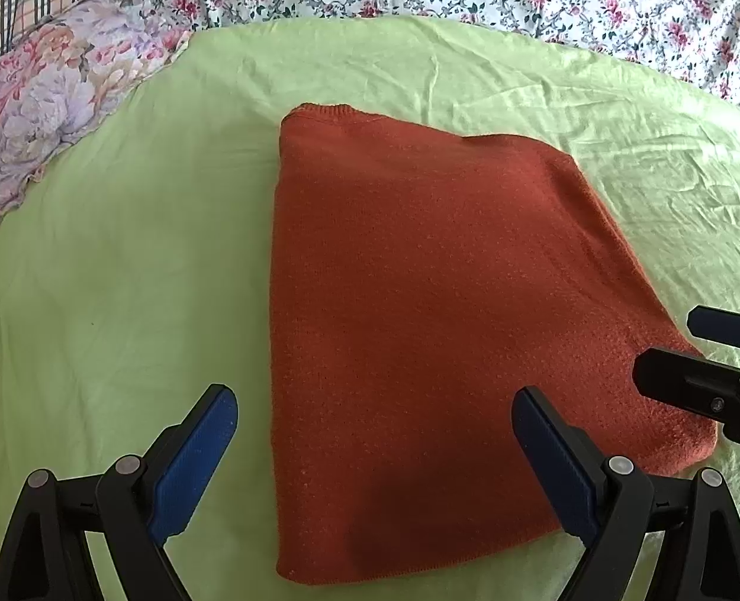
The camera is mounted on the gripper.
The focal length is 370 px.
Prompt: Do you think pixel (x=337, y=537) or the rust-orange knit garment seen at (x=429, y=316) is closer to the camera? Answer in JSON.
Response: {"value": "pixel (x=337, y=537)"}

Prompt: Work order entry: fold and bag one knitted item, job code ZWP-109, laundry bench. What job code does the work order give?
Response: ZWP-109

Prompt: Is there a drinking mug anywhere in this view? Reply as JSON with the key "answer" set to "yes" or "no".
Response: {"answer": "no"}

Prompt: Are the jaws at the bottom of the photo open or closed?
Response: Open, spread apart

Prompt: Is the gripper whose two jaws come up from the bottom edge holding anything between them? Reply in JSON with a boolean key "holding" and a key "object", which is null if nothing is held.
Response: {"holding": false, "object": null}

